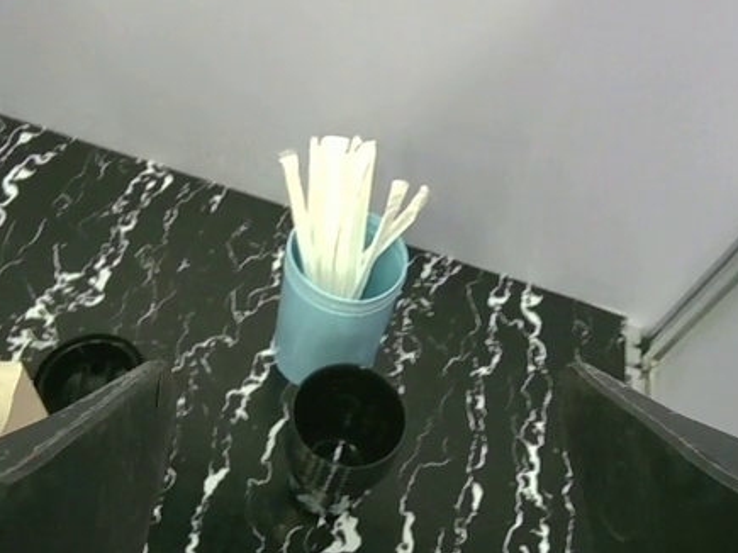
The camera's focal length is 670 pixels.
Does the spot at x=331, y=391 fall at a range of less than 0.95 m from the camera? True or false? true
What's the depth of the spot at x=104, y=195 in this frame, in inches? Its depth is about 30.0 in.
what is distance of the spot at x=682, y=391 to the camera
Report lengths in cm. I'd estimate 71.9 cm.
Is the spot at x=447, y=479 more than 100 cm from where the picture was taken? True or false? false
